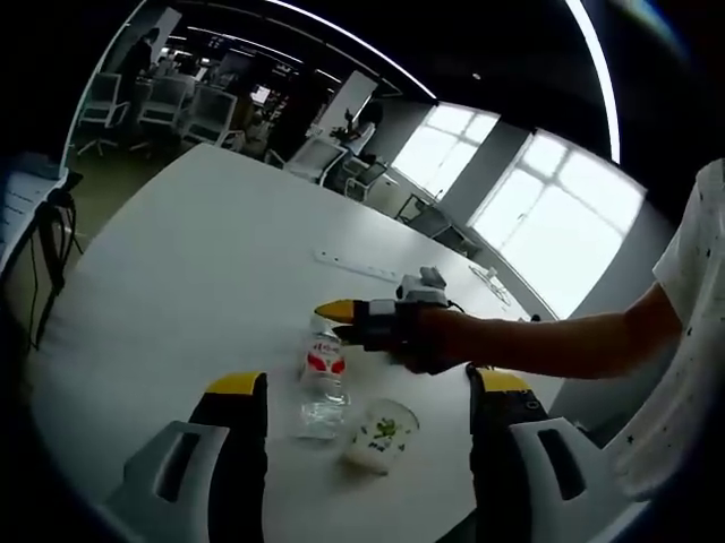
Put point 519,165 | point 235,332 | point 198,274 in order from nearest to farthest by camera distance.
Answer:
1. point 235,332
2. point 198,274
3. point 519,165

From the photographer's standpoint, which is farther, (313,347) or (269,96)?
(269,96)

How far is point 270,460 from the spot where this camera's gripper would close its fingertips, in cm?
17.7

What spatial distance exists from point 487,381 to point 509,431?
0.03 meters

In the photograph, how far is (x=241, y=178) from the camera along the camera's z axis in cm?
63.5

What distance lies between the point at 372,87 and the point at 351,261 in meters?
6.11

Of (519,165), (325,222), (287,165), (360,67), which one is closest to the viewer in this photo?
(325,222)

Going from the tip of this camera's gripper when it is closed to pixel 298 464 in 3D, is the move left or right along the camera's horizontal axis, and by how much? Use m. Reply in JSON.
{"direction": "left", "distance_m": 0.071}

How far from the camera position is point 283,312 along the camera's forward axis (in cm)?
35.0

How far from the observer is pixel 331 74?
4.50 m

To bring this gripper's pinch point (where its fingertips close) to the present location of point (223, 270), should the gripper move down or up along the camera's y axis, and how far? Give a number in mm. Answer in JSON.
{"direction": "up", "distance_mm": 49}

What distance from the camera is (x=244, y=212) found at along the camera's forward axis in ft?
1.64

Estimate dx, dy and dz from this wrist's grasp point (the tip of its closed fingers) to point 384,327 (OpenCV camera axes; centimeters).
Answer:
(2.2, 2.2, 17.1)

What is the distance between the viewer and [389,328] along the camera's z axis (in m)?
0.30

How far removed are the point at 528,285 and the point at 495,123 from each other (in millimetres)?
2460

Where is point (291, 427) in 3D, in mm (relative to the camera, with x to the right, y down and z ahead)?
(-86, 176, 215)

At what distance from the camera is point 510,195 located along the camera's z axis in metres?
2.54

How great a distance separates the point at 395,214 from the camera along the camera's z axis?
3.85 metres

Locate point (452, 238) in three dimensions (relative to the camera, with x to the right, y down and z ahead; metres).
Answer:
(0.932, -0.357, 2.543)

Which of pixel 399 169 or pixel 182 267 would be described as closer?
pixel 182 267

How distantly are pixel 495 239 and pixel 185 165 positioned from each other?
298.2 cm

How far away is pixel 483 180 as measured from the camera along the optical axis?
2.81m

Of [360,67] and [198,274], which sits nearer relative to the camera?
[198,274]

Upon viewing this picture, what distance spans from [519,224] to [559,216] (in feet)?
1.73

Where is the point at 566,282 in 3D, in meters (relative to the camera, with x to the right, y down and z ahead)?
(2.017, 0.124, 1.815)

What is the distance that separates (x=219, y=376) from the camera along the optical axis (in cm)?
21.0

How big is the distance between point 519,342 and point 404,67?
4.69 meters
